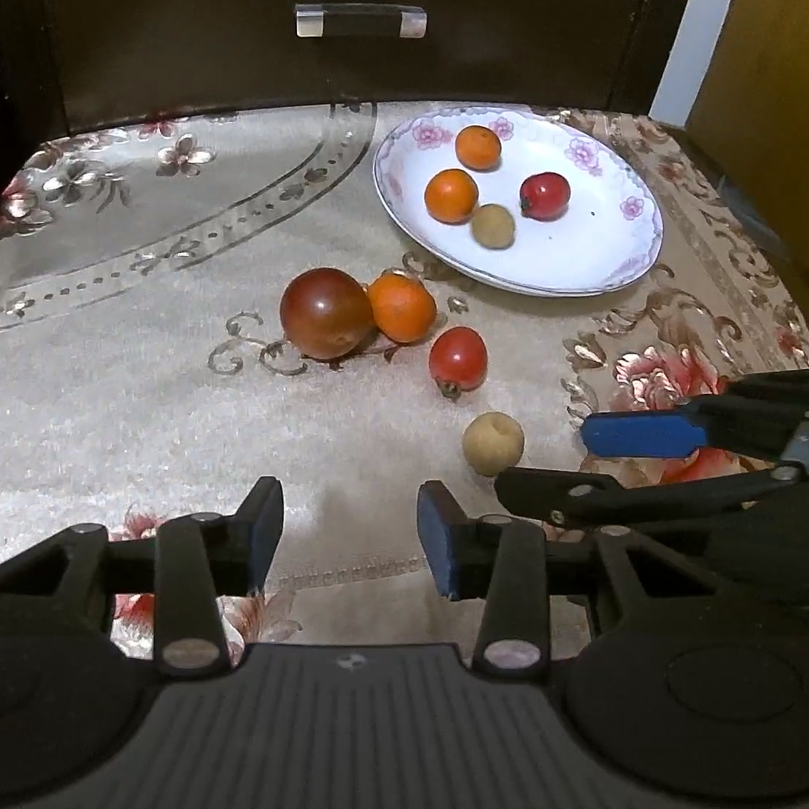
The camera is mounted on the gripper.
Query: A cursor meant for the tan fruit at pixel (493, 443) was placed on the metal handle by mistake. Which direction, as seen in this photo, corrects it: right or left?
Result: Right
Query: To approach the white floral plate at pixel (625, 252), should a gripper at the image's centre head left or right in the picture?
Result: Right
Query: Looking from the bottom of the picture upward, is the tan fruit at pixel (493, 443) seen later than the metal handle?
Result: No
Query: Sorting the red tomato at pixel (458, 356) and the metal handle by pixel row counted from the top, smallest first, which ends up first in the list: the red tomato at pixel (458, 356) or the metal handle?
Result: The metal handle
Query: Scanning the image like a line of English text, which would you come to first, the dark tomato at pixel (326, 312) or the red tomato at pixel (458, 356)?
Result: The dark tomato
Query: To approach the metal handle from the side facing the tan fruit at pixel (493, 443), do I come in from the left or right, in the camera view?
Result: Right
